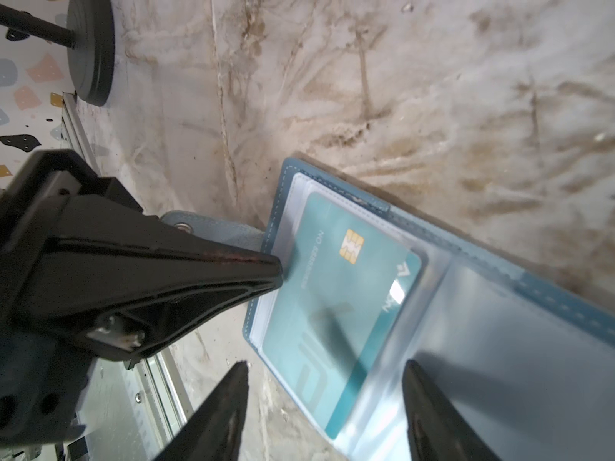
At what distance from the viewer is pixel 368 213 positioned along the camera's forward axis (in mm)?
95

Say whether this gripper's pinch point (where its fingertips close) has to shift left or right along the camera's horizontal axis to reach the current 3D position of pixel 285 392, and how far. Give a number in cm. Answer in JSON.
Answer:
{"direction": "left", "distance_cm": 1.9}

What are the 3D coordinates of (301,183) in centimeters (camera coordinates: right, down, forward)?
(-0.2, -2.0, 11.7)

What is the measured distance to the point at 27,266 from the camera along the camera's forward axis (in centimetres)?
8.7

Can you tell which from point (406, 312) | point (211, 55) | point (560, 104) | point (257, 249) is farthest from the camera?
point (211, 55)

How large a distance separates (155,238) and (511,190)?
0.122 metres

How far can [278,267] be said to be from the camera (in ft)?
0.380

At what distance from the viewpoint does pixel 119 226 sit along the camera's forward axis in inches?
3.99

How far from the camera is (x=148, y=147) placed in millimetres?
239

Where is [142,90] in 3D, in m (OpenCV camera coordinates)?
(-0.143, -0.115, 0.238)

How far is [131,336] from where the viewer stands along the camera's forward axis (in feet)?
0.383

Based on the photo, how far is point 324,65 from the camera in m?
0.110

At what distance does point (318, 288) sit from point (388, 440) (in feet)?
0.193

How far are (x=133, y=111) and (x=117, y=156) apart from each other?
6.4 cm

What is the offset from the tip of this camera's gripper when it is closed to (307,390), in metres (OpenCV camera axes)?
(-0.007, 0.018, 0.024)

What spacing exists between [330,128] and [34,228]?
0.367 ft

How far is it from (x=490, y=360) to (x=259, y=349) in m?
0.109

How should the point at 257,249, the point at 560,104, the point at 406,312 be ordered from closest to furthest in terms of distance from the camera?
the point at 560,104 → the point at 406,312 → the point at 257,249

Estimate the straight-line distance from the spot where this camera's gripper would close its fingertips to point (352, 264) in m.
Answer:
0.039

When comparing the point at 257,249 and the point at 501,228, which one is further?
the point at 257,249

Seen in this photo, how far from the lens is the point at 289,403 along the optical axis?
0.467 feet

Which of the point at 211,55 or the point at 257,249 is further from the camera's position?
the point at 211,55

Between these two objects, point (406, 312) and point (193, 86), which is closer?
point (406, 312)

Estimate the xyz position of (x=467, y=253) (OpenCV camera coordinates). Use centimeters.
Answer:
(5.1, 0.7, 7.8)

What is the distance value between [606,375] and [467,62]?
0.284ft

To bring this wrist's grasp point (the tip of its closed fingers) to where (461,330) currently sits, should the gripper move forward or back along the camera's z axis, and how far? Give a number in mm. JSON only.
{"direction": "back", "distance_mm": 18}

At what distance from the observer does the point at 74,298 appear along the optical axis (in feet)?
0.282
